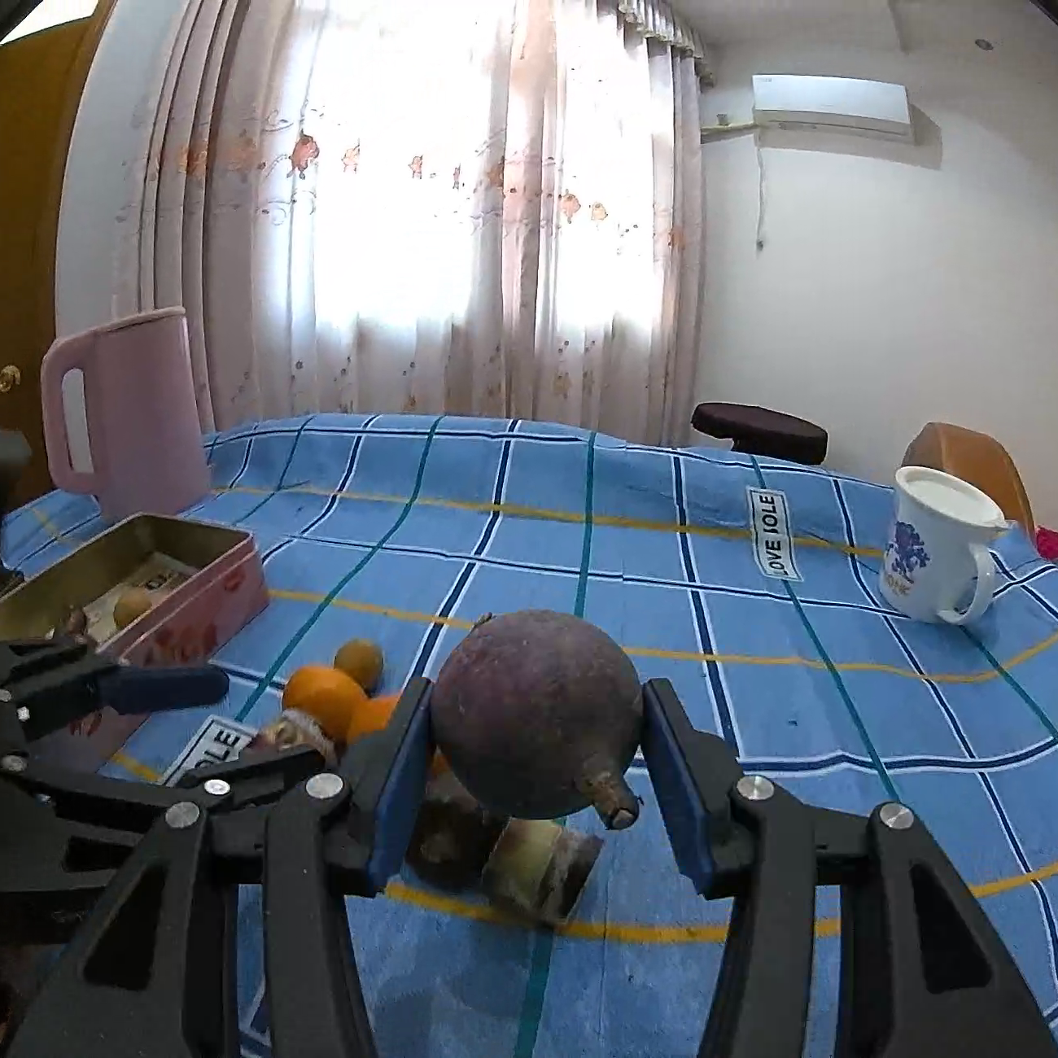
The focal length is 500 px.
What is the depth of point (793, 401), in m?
2.114
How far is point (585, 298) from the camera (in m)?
1.676
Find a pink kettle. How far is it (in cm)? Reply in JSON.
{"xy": [138, 391], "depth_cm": 35.1}
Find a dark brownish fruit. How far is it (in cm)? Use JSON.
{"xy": [536, 703], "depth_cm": 9.2}
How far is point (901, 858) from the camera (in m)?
0.049
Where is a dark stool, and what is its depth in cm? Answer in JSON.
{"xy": [758, 431], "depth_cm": 179.3}
